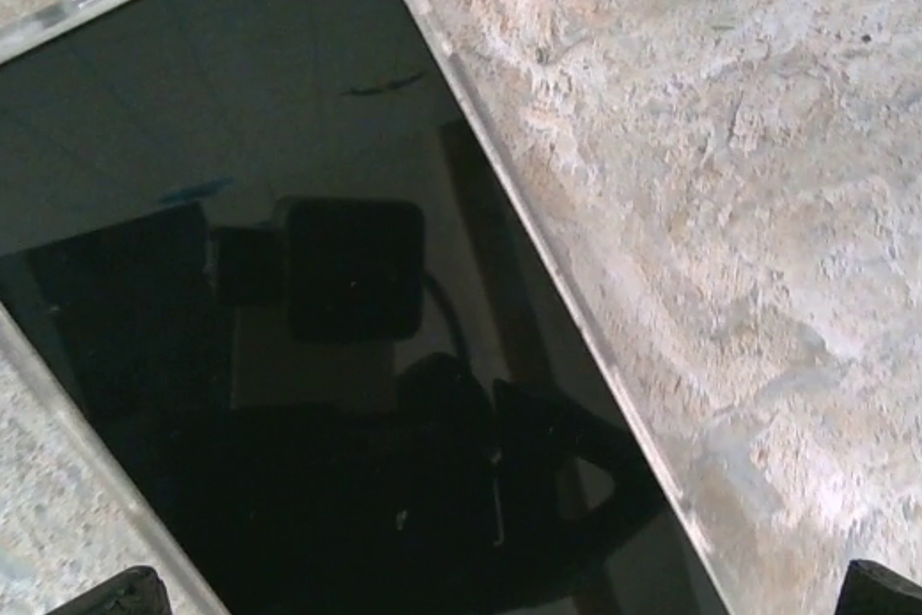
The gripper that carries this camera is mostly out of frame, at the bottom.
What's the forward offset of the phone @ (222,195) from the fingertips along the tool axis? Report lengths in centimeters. That'd be 3.0 centimeters.
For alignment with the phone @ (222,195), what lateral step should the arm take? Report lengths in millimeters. About 40 millimeters left.
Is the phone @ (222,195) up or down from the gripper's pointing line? It's up in the gripper's frame.
